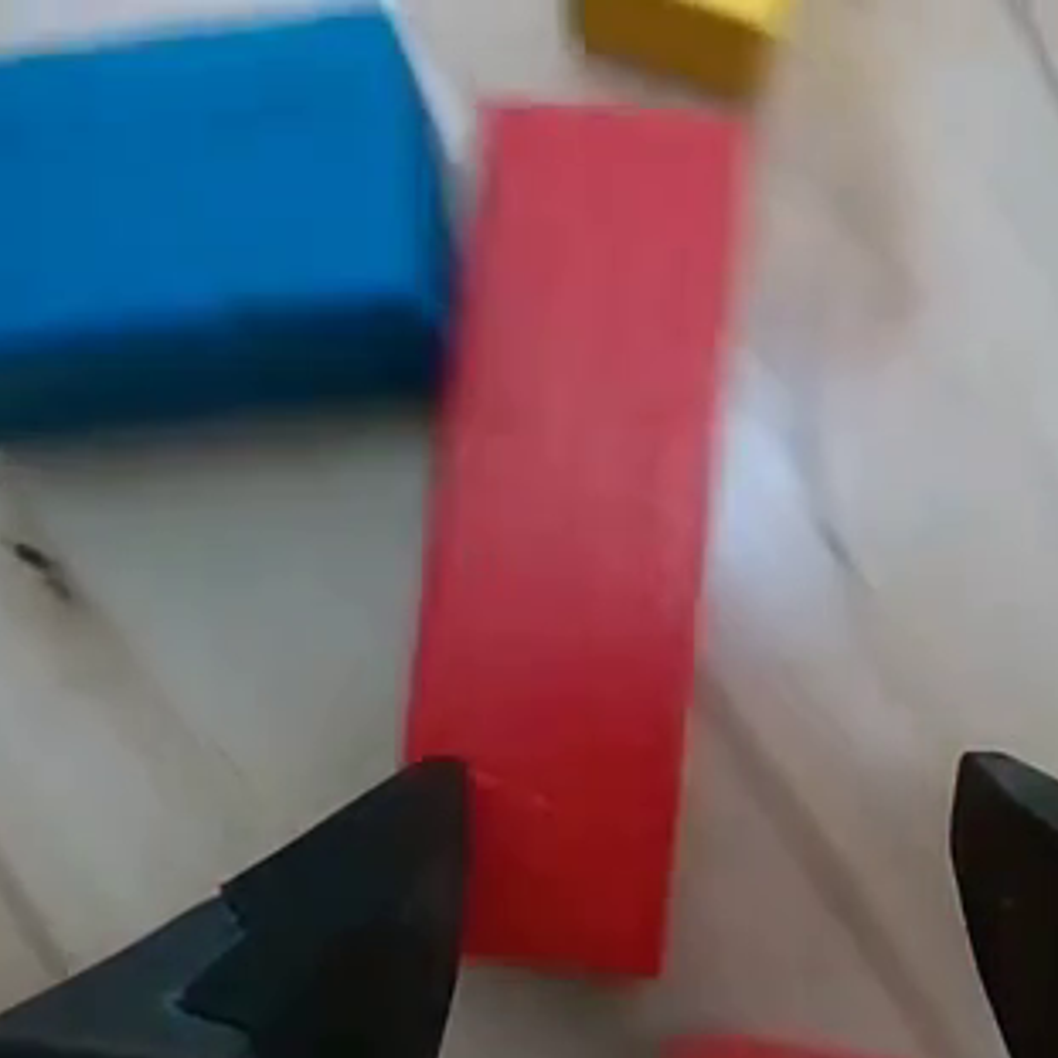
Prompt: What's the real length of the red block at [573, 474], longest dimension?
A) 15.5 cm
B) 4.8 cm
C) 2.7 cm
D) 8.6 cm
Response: D

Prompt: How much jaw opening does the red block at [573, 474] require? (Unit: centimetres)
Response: 2.7 cm

